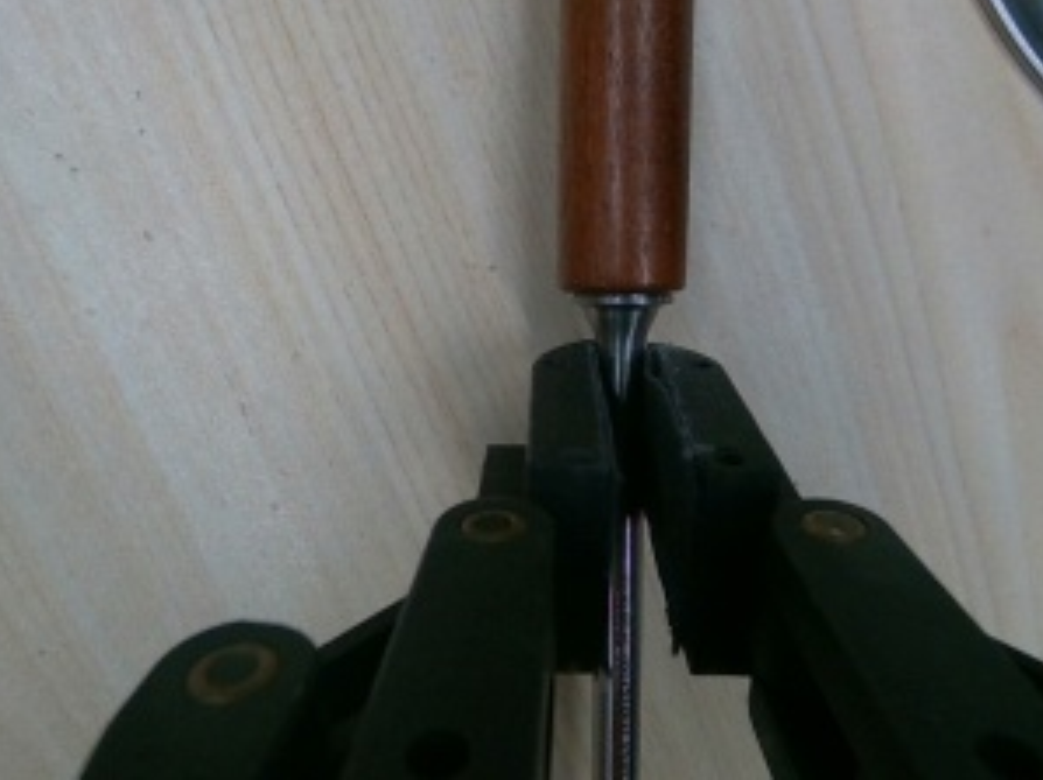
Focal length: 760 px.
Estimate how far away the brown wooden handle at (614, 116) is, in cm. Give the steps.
Real size ≈ 1.4 cm
Edge pixels: (561, 115), (687, 118)
Size in pixels = √((687 − 561)² + (118 − 115)²) = 126 px
Distance = focal length × real size ÷ size in pixels = 760 × 1.4 ÷ 126 = 8.4 cm
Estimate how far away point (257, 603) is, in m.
0.113
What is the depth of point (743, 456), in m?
0.074
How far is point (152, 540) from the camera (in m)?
0.110
